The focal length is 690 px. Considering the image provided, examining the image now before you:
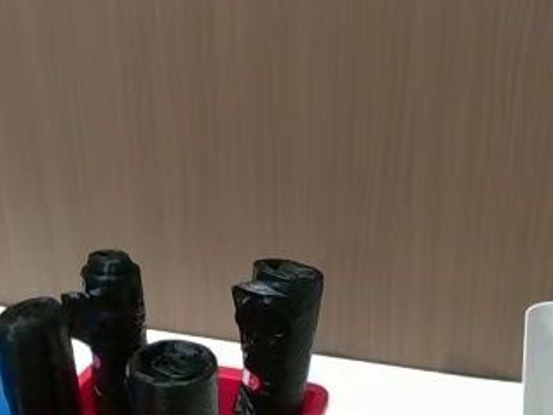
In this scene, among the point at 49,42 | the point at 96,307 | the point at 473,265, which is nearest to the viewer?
the point at 96,307

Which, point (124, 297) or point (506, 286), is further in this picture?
point (506, 286)

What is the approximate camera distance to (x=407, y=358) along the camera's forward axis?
24.94 inches

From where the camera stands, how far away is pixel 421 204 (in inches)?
23.07

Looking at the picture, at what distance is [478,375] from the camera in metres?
0.62

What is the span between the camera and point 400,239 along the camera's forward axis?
0.60 m

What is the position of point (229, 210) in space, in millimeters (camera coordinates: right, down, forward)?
(-44, 3, 643)

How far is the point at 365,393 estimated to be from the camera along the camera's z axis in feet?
1.95

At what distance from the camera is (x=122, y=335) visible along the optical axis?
456mm

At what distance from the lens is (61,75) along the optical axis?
0.65m

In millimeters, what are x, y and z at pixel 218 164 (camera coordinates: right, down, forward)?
(-53, -39, 632)

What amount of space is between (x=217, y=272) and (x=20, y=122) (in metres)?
0.25

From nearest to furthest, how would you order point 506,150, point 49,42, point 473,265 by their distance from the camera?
point 506,150
point 473,265
point 49,42

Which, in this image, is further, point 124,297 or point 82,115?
point 82,115

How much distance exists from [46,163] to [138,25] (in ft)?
0.58

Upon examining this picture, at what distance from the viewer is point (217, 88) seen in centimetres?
61.1

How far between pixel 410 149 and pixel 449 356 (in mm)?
195

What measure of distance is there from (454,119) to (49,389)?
1.204ft

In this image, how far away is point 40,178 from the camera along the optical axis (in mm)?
697

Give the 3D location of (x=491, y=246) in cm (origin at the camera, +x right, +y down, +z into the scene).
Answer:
(18.0, 3.3, 57.8)

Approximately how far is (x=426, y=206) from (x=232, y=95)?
0.634ft

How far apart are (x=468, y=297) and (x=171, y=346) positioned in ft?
1.10
